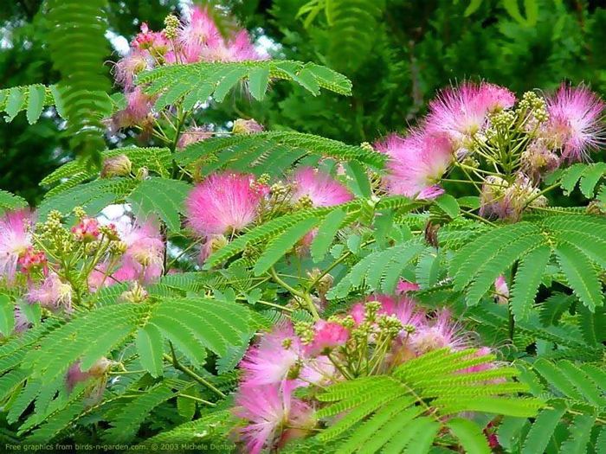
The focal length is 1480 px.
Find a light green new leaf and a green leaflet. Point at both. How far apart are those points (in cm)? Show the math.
Light green new leaf: at (283, 244), depth ≈ 77.6 cm
Green leaflet: at (528, 281), depth ≈ 74.4 cm
Gap across the image ≈ 12.5 cm
Depth gap = 77.6 - 74.4 = 3.2 cm
Straight-line distance = √(gap across the image² + depth gap²) = √(12.5² + 3.2²) = 12.9 cm
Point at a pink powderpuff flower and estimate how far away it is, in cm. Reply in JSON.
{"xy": [466, 111], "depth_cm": 84.3}
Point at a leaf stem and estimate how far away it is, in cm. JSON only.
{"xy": [191, 373], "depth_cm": 82.6}
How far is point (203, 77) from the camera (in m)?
0.92
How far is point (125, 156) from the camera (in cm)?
95.2
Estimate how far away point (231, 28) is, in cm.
38.0
